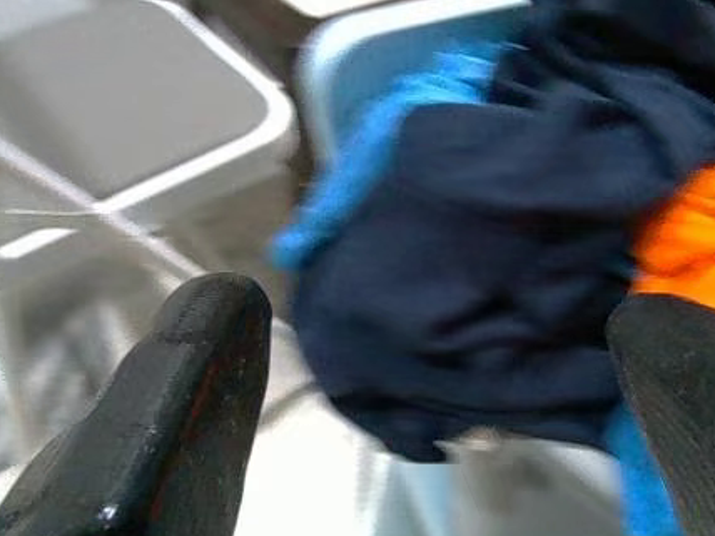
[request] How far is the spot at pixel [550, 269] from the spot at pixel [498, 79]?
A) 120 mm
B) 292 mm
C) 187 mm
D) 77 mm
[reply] A
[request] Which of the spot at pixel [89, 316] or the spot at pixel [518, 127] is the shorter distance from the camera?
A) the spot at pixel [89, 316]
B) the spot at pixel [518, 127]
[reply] B
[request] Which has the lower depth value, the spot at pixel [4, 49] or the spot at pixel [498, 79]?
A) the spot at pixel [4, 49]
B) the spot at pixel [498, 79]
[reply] B
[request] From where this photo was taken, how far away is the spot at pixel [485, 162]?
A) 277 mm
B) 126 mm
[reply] A
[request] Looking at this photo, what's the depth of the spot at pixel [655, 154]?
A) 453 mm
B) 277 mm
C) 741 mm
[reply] B
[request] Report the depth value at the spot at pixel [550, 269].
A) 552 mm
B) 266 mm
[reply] B
